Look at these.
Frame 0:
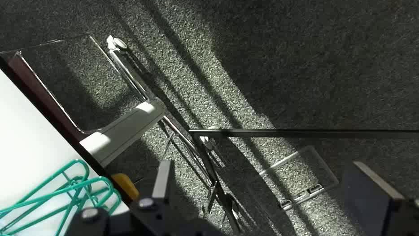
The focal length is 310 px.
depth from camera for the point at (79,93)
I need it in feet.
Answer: 4.7
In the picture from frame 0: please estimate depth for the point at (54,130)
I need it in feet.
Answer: 2.0
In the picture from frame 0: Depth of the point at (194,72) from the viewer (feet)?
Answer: 4.2
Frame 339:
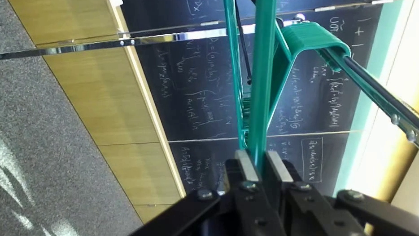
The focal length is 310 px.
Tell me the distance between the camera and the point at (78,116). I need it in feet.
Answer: 8.3
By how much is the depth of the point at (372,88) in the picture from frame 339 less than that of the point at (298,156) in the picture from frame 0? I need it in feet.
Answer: 2.8
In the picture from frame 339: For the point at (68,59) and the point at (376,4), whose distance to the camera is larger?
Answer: point at (68,59)
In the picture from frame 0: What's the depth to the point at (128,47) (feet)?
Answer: 4.3
